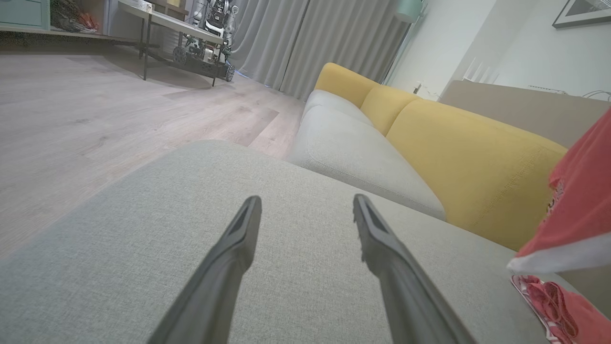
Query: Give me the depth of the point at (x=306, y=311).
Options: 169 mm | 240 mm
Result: 240 mm
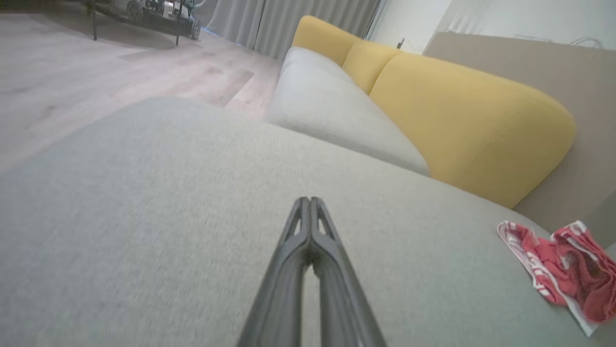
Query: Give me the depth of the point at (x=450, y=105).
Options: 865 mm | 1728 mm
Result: 865 mm
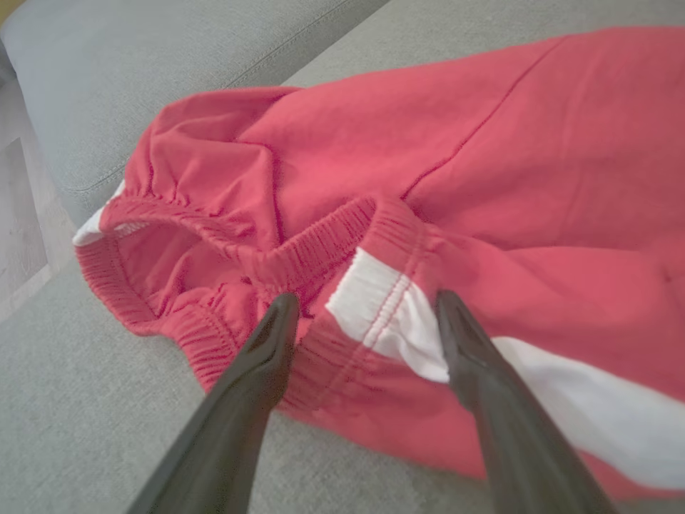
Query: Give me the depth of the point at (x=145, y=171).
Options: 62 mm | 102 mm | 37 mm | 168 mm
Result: 168 mm
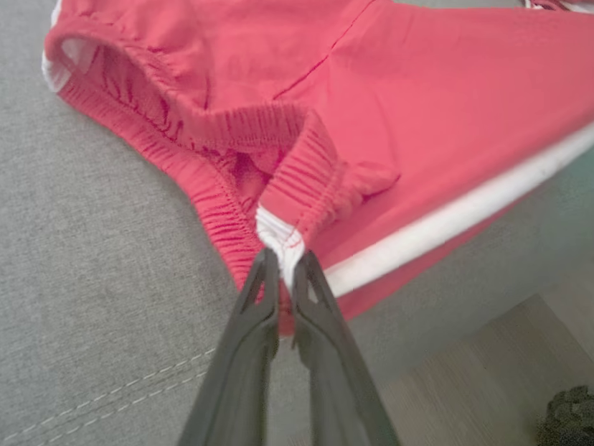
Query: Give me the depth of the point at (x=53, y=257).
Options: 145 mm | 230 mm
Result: 145 mm
